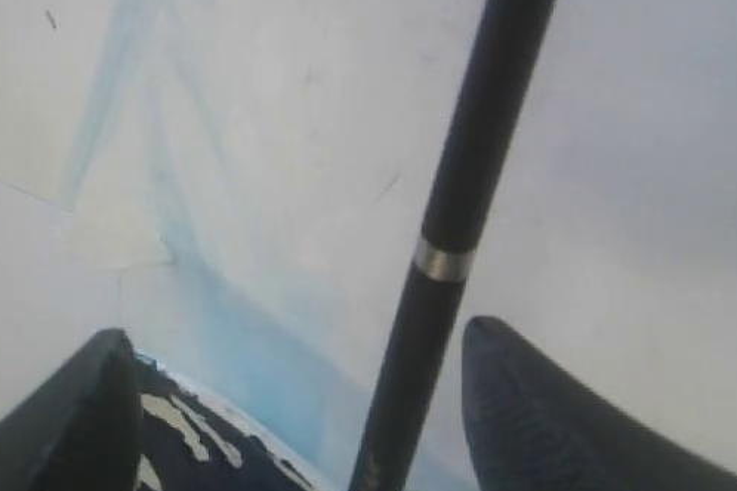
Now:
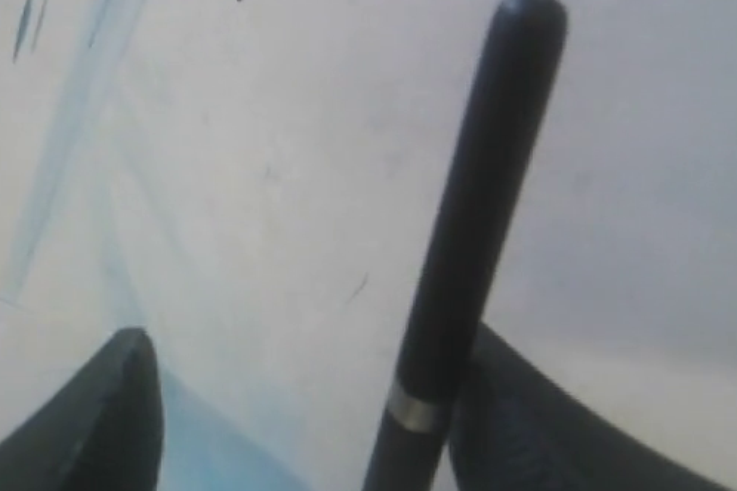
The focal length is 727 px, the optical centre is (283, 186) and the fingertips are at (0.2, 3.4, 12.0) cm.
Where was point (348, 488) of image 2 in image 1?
[371, 365]
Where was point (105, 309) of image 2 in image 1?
[154, 214]
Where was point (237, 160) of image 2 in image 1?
[280, 64]
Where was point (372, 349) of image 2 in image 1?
[399, 240]
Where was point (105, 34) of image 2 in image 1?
out of view
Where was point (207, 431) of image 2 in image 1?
[245, 320]
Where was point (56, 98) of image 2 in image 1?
[112, 10]
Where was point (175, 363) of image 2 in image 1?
[217, 262]
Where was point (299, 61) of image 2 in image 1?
out of view
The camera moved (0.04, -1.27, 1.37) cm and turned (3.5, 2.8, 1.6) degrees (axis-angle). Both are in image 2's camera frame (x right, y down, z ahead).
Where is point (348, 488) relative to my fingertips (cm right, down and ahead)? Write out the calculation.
Same point in image 1: (371, 365)
Lens distortion: small
With the camera's turn undone = (371, 365) rotated by (-3.5, -2.8, -1.6) degrees = (342, 410)
Parallax in y = 410 - 488 = -78 px
Pixels from centre = 410 - 186 = 224 px
Depth = (focal length * move down - pixels from centre * move ahead) / parallax = (727 * (-1.27) - 224 * 1.37) / (-78) = (-923.29 - 306.88) / (-78) = -1230.17 / (-78) = 15.8 cm
Right of the camera = (x - centre x) * depth / focal length = (348 - 283) * 15.8 / 727 = 1.4 cm
Down from the camera = (y - centre y) * depth / focal length = (488 - 186) * 15.8 / 727 = 6.6 cm
Offset = (right, down, depth) - fingertips = (1.4, 6.6, 15.8) - (0.2, 3.4, 12.0) = (1.2, 3.2, 3.8) cm
Between the fingers? no
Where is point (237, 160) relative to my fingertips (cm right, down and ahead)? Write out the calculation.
Same point in image 1: (280, 64)
Lens distortion: small
With the camera's turn undone = (280, 64) rotated by (-3.5, -2.8, -1.6) degrees = (242, 110)
Parallax in y = 110 - 160 = -50 px
Pixels from centre = 110 - 186 = -76 px
Depth = (focal length * move down - pixels from centre * move ahead) / parallax = (727 * (-1.27) - (-76) * 1.37) / (-50) = (-923.29 - (-104.12)) / (-50) = -819.17 / (-50) = 16.4 cm
Right of the camera = (x - centre x) * depth / focal length = (237 - 283) * 16.4 / 727 = -1.0 cm
Down from the camera = (y - centre y) * depth / focal length = (160 - 186) * 16.4 / 727 = -0.6 cm
Offset = (right, down, depth) - fingertips = (-1.0, -0.6, 16.4) - (0.2, 3.4, 12.0) = (-1.2, -4.0, 4.4) cm
Between the fingers? no
